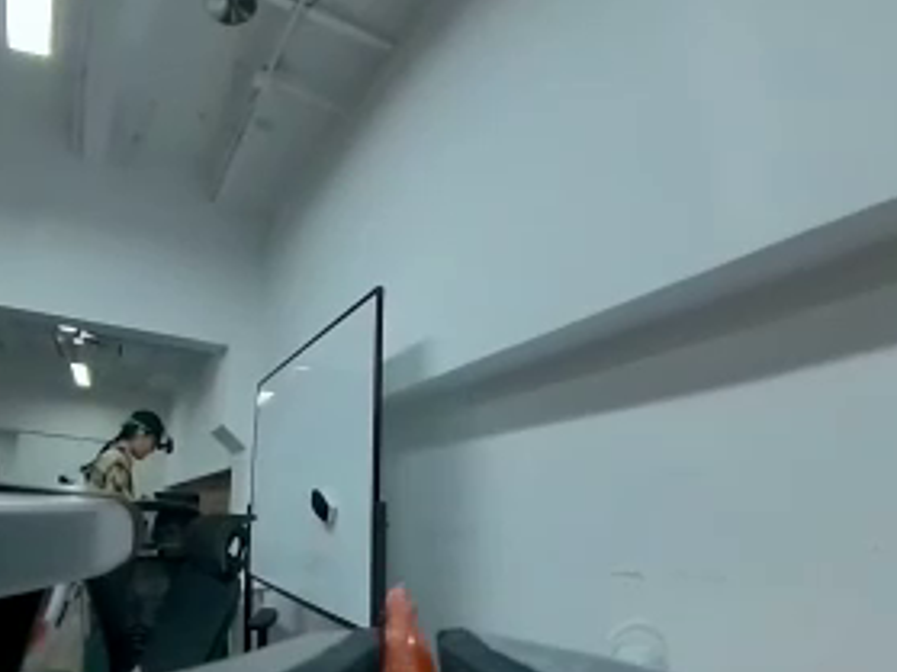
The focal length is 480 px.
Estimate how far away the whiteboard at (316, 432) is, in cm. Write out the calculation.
Physical size ~ 91.9 cm
Edges: (316, 335), (316, 609)
Apparent size = 609 - 335 = 274 px
Depth = focal length * physical size / apparent size = 480 * 91.9 / 274 = 161.0 cm
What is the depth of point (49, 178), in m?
2.614
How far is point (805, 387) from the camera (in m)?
0.653
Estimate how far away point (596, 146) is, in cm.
90.4
